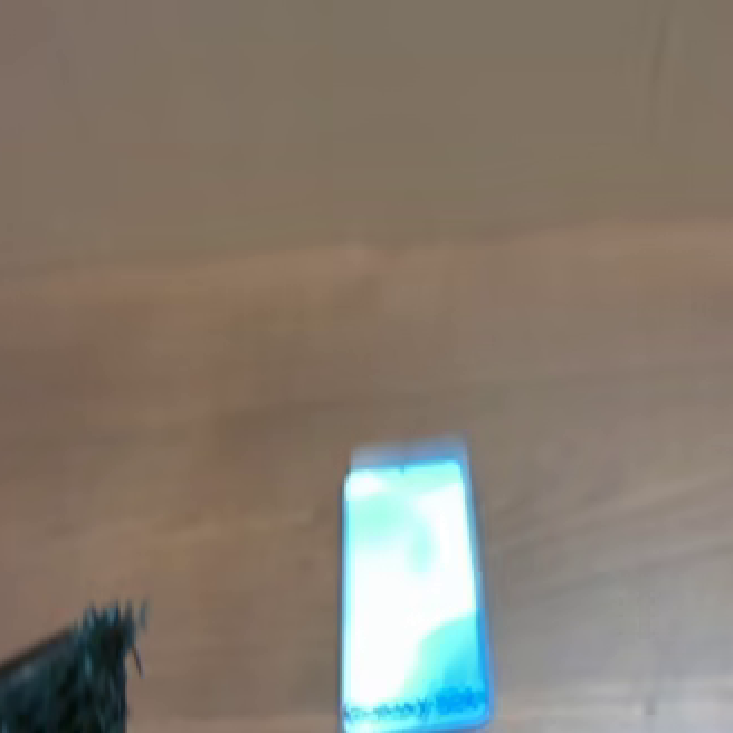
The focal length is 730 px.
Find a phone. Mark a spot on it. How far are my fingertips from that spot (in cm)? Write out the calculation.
Where the fingertips would meet: at (471, 661), depth ≈ 9.5 cm
Phone: at (419, 691), depth ≈ 36.1 cm
Forward = object depth - fingertip depth = 36.1 - 9.5 = 26.6 cm
Right of the fingertips ≈ -2.9 cm
Down from the fingertips ≈ 10.9 cm
Straight-line distance = √(forward² + right² + down²) = √(26.6² + (-2.9)² + 10.9²) = 28.9 cm
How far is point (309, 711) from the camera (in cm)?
36.6
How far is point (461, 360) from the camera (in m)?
0.51
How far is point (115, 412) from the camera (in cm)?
50.0
